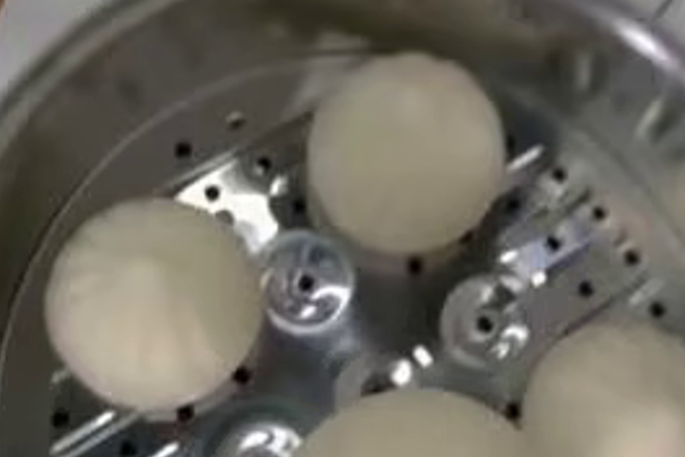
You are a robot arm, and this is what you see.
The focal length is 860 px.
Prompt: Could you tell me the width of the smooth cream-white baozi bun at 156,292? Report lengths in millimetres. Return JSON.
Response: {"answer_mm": 72}

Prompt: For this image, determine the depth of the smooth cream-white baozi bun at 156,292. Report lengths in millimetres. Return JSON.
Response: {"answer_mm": 285}

